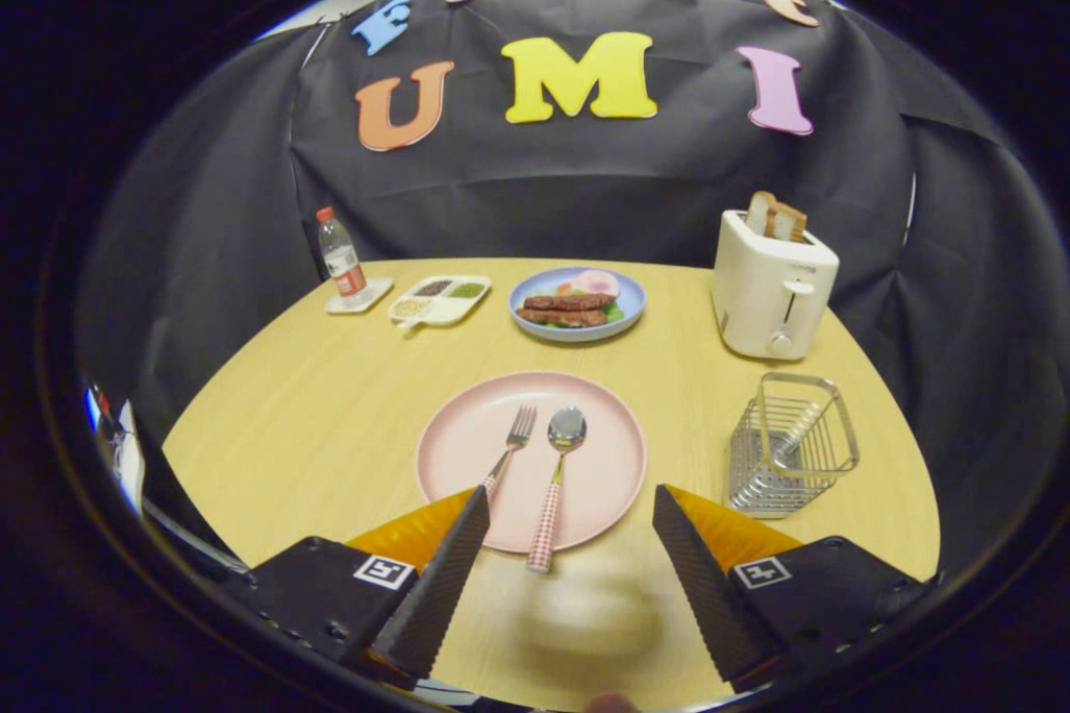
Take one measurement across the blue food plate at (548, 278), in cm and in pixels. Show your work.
Physical size ≈ 20.1 cm
Opposite edges: (510, 308), (645, 299)
Size in the image = √((645 − 510)² + (308 − 299)²) = 135 px
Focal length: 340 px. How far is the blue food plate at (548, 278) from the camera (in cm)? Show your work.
Distance = focal length × physical size ÷ size in the image = 340 × 20.1 ÷ 135 = 50.6 cm
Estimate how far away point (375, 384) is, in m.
0.358
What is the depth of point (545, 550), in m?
0.177
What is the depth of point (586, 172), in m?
0.654
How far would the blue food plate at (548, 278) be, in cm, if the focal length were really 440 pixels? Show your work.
Distance = focal length × physical size ÷ size in the image = 440 × 20.1 ÷ 135 = 65.5 cm
